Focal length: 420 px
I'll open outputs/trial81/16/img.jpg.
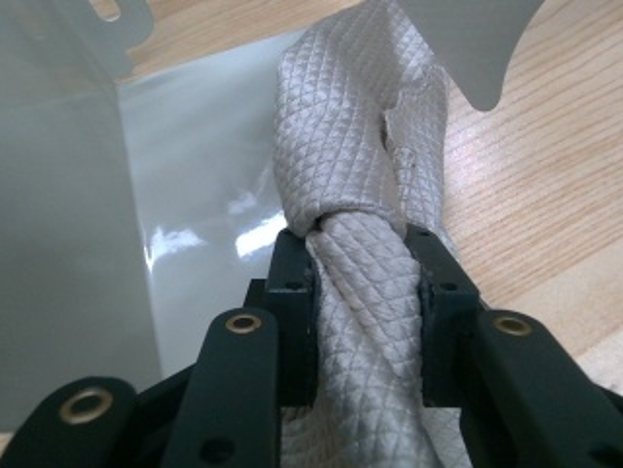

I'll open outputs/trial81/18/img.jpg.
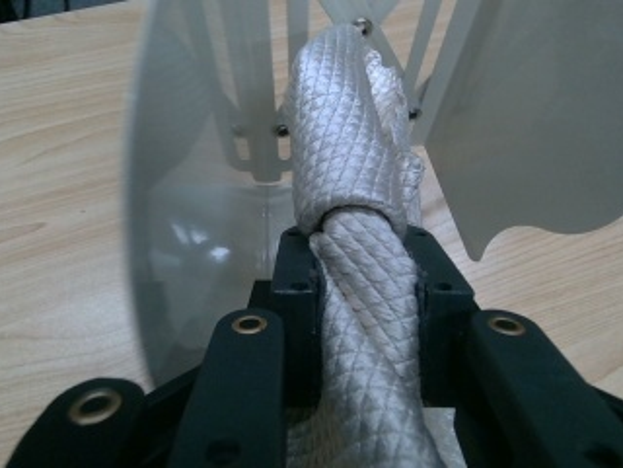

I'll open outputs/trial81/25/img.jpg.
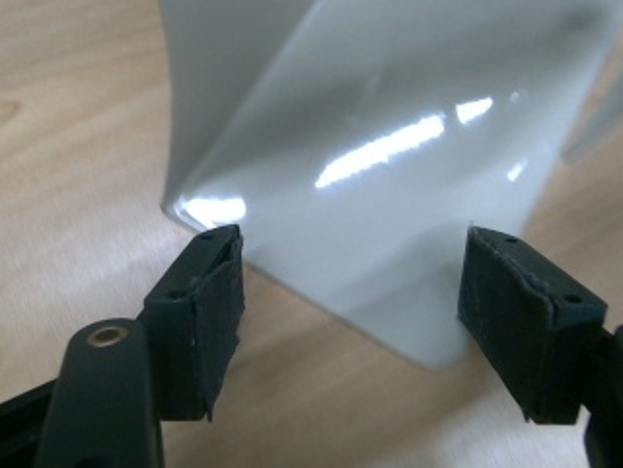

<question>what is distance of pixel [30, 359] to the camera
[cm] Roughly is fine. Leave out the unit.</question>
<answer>10</answer>
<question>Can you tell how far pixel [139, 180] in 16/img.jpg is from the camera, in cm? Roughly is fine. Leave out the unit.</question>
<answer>13</answer>
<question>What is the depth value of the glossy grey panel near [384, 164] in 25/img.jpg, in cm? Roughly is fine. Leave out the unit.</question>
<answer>11</answer>
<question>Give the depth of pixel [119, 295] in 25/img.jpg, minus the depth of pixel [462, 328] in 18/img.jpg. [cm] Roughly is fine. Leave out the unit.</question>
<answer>3</answer>
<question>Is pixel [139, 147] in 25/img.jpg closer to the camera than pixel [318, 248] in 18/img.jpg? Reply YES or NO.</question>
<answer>NO</answer>
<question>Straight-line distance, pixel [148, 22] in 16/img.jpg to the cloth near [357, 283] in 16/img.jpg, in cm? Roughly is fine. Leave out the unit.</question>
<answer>11</answer>
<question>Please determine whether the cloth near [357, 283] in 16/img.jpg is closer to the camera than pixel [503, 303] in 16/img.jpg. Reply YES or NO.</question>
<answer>YES</answer>
